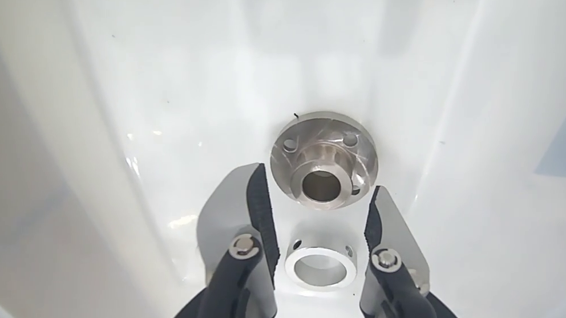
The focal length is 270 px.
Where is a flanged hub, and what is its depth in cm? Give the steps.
Position in the image: (323, 166)
Edge pixels: (270, 160), (377, 160)
Size in the image = 377 − 270 = 107 px
Actual size ≈ 5.2 cm
Depth = focal length × actual size / size in the image = 270 × 5.2 / 107 = 13.1 cm
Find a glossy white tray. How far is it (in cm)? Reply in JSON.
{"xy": [190, 60], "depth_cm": 12.3}
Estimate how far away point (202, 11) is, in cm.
11.1
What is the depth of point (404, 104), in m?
0.126
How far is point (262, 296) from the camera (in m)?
0.086
